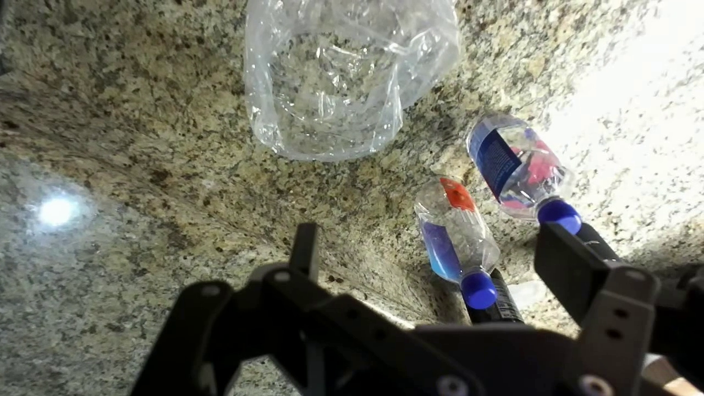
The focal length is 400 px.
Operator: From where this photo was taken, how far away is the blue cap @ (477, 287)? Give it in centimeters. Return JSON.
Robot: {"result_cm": 38.0}
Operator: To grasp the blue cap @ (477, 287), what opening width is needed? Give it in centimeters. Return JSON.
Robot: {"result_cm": 3.0}
